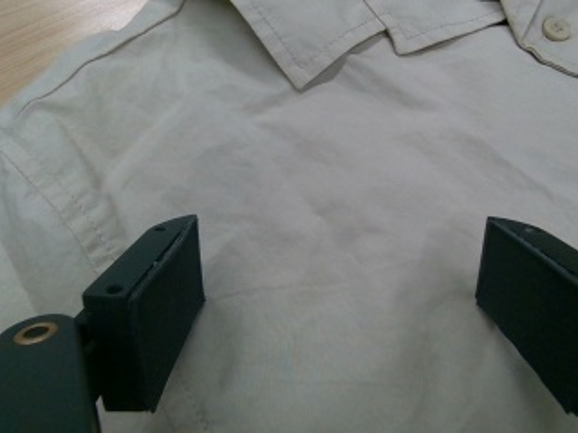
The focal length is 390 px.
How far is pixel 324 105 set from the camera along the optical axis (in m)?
0.13

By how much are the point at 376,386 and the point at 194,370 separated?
43 mm

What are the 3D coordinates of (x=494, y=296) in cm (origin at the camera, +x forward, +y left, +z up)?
(8.1, -4.3, -1.7)

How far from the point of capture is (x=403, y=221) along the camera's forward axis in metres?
0.11

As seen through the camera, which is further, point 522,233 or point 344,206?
point 344,206

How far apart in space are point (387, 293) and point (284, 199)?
3.9cm

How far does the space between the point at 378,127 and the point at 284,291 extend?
6.2 cm

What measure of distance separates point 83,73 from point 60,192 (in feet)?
0.15

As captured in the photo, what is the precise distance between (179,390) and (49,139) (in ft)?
0.27

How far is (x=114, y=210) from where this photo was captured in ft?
0.38

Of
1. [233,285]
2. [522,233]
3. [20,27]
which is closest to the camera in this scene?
[522,233]

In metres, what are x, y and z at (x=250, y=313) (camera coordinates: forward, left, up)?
(0.099, 0.010, -0.024)

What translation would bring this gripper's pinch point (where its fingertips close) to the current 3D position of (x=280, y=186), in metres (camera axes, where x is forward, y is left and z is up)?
(0.003, 0.017, 0.016)

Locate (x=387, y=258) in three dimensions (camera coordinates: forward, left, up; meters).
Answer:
(0.103, -0.026, -0.011)

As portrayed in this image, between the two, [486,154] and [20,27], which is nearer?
[486,154]

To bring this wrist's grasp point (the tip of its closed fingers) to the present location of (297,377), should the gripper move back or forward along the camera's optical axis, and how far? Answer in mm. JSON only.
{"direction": "back", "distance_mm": 21}

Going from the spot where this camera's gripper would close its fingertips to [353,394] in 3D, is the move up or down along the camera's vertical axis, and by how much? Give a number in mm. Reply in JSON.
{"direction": "down", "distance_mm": 34}

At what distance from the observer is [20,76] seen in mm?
149

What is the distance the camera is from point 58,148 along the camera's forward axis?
119 mm

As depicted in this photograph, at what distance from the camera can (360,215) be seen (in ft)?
0.36

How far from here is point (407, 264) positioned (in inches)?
4.02

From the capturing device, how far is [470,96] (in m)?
0.13

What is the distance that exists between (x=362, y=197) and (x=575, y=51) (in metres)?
0.10

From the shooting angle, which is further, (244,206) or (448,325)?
(244,206)

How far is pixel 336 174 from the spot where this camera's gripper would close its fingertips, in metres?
0.02

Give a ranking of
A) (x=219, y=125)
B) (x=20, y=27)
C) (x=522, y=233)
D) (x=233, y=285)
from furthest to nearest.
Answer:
(x=20, y=27) > (x=219, y=125) > (x=233, y=285) > (x=522, y=233)

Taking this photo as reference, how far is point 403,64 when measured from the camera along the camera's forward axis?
0.14 metres
